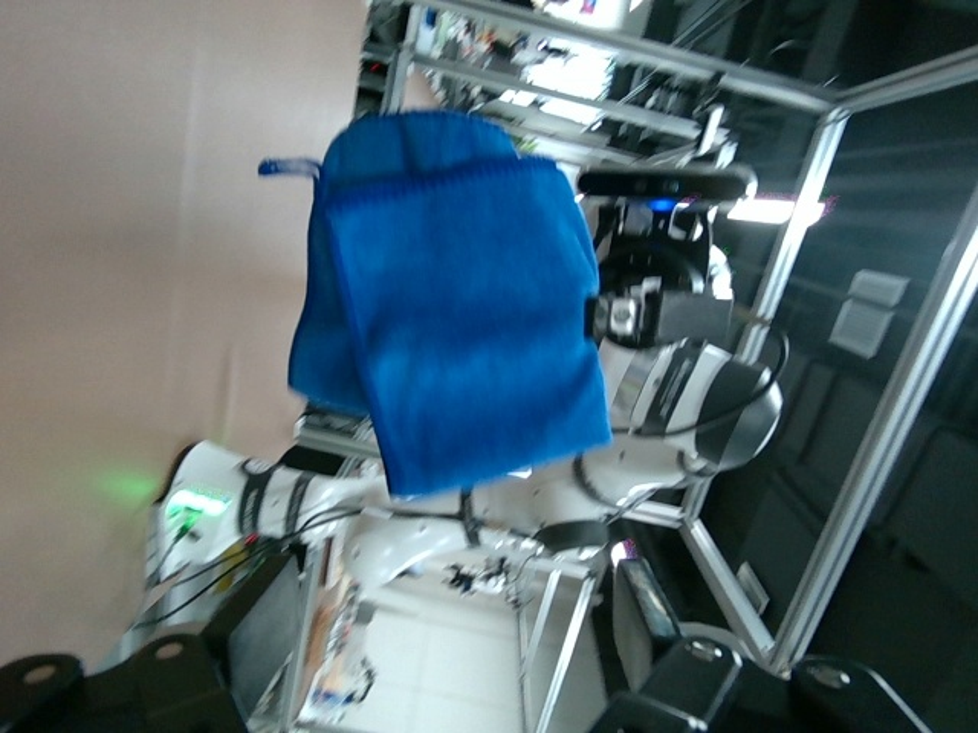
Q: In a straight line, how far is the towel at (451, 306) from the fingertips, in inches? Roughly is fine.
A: Around 5 inches, I'd say.
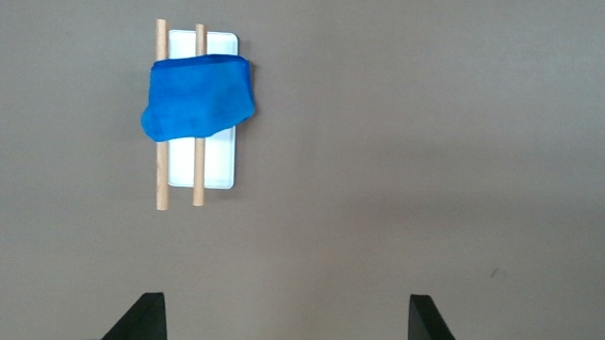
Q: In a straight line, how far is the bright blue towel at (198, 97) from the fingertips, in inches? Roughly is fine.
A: Around 16 inches, I'd say.
